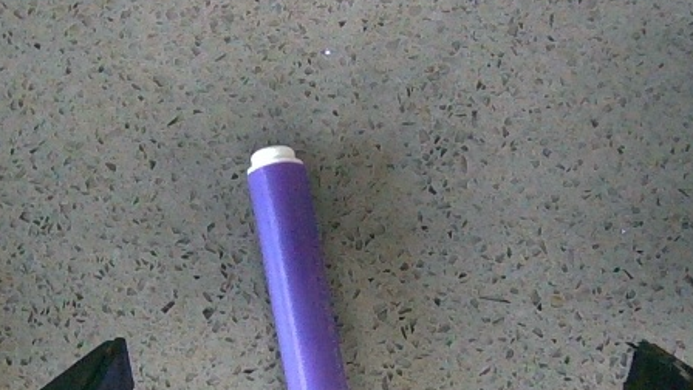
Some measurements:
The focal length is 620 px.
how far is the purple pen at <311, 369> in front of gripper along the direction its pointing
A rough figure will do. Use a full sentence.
The forward distance from the fingertips along the approach axis to the purple pen at <311, 369> is 0.04 m.
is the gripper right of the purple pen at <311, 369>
Yes
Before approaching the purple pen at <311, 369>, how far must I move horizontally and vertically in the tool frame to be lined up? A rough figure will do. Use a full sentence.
To center the purple pen at <311, 369> on the tool axis, the gripper moves 0.01 m to the left and 0.04 m down.
